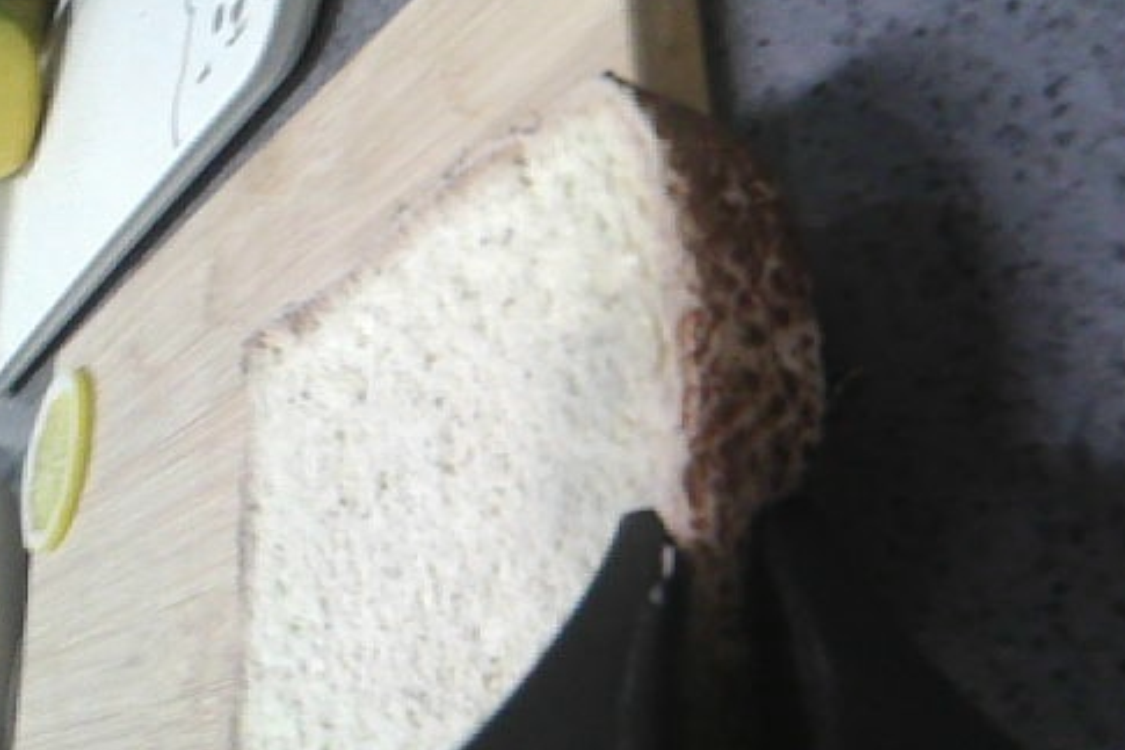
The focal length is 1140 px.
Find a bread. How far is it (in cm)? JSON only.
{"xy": [571, 347], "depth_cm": 13.7}
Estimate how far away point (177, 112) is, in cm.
40.0
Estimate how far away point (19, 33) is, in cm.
55.7
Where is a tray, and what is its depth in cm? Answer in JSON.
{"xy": [182, 45], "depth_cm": 41.0}
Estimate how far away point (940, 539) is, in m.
0.138
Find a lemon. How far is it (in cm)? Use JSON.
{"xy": [56, 456], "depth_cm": 36.7}
